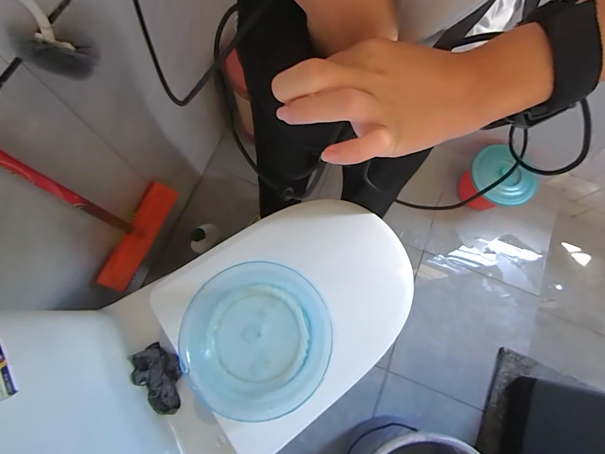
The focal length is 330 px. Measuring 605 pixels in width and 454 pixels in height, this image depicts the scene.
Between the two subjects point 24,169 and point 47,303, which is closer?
point 24,169

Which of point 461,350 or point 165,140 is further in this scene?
point 461,350

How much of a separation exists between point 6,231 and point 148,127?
0.367 m

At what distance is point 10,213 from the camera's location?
55.5 centimetres

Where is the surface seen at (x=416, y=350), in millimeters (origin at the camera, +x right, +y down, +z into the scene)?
(366, 398, 1073)

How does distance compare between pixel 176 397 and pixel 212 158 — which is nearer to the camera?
pixel 176 397

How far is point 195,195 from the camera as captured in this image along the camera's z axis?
115.6 centimetres

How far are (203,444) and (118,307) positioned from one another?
0.303 m

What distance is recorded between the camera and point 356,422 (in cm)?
100.1

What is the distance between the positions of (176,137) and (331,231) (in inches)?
20.75

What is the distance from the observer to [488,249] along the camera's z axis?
113.9cm

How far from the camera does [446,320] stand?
1091 mm

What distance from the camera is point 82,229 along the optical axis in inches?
29.22

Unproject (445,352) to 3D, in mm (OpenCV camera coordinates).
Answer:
(457, 402, 1066)

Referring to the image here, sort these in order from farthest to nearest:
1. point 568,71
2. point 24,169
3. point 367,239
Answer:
point 367,239
point 24,169
point 568,71

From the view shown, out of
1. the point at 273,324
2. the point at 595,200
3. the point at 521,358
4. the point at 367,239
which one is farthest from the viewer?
the point at 595,200

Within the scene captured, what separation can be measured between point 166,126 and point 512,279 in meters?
1.170

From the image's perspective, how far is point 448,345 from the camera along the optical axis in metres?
1.068

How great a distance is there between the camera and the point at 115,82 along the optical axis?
65.8 centimetres

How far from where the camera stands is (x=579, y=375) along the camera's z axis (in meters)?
1.146

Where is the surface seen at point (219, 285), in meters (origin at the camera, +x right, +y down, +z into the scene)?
(-0.145, 0.102, 0.583)

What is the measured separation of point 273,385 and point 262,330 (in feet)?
0.303

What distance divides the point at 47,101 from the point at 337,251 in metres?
0.564
